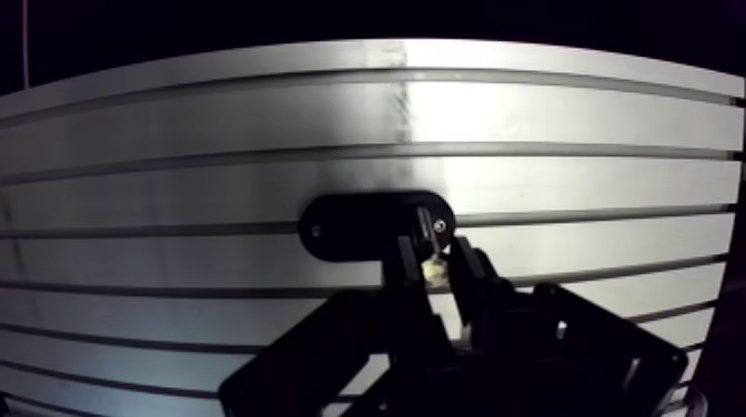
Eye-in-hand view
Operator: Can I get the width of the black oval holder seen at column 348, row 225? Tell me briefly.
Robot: Just about 0.045 meters.
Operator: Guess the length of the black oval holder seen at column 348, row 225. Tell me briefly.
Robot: Best guess, 0.105 meters.
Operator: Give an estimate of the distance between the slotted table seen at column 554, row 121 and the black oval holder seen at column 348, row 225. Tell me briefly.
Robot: Around 0.162 meters.
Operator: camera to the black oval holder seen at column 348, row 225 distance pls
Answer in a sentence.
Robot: That's 0.280 meters.
